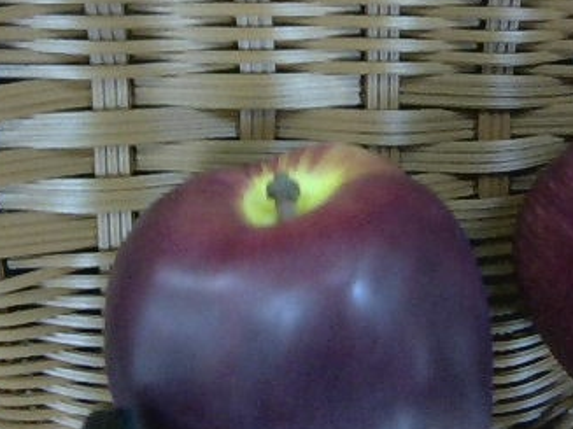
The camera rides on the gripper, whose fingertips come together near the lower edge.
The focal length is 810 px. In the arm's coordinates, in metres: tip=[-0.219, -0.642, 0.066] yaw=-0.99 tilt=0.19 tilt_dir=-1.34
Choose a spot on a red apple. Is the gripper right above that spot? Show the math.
Red apple: pixel (300, 347)
Where the gripper would land: (377, 422)
Offset right in the picture ≈ -0.017 m
Offset up in the picture ≈ 0.025 m
Picture right, in the arm's axes = (cos(yaw), sin(yaw)) = (cos(-0.99), sin(-0.99)) = (0.549, -0.836)
Picture up, in the arm's axes = (-sin(yaw), cos(yaw)) = (0.836, 0.549)
Move = offset right · picture right + offset up · picture up = -0.017 · (0.549, -0.836) + 0.025 · (0.836, 0.549) = (0.012, 0.028) m
Target = tip + move = (-0.219, -0.642) + (0.012, 0.028) = (-0.207, -0.614) m
Length of the move = √(0.012² + 0.028²) = 0.030 m
Lined up (within 0.02 m)? 0.030 ≥ 0.02, so no
